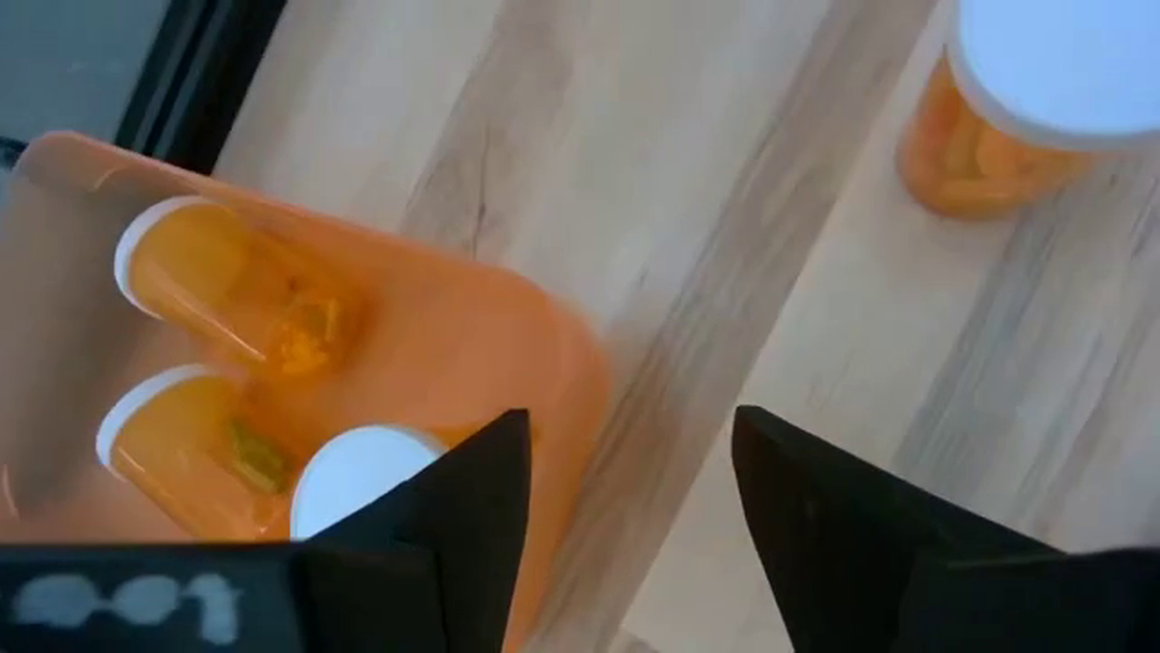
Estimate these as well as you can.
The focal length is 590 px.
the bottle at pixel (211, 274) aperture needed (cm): 4.0
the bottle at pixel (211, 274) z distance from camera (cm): 18.8
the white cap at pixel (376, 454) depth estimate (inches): 4.9
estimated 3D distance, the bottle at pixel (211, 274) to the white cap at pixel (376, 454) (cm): 10.8
